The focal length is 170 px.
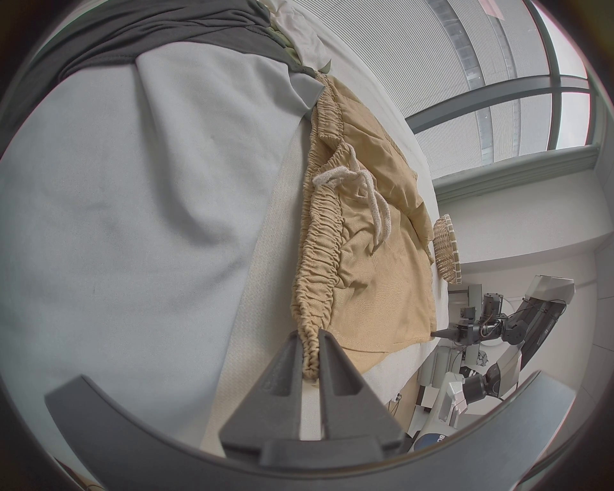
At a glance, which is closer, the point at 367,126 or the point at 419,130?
the point at 367,126

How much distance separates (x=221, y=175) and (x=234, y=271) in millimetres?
53

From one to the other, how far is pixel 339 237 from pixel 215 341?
101 millimetres

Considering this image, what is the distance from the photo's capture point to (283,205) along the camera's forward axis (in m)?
0.123

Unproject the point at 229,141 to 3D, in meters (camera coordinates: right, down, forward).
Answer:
(-0.045, -0.061, 0.083)

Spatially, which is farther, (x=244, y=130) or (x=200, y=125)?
(x=244, y=130)

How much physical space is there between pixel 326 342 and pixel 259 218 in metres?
0.081

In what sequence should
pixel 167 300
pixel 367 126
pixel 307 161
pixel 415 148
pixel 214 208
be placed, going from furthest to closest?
pixel 415 148, pixel 367 126, pixel 307 161, pixel 214 208, pixel 167 300

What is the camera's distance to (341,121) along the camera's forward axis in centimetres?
14.8

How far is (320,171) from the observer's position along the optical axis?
0.428 feet

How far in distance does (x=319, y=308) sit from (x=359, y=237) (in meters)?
0.069

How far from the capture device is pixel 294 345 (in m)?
0.075

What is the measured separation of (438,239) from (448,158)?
139.2 centimetres

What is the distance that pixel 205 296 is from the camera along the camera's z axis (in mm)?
70

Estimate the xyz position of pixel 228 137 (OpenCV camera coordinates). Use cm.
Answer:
(-4.6, -6.3, 8.1)

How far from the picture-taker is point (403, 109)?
3.170 ft

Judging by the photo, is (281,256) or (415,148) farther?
(415,148)

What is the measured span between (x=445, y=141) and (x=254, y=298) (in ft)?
5.929

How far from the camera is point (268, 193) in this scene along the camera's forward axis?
0.110 meters

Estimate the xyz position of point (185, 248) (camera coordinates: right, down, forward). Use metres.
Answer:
(-0.055, 0.001, 0.066)

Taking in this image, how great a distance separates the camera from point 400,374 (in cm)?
23.8

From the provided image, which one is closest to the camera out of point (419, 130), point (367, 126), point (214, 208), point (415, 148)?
point (214, 208)

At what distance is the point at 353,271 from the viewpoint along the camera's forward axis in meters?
0.121
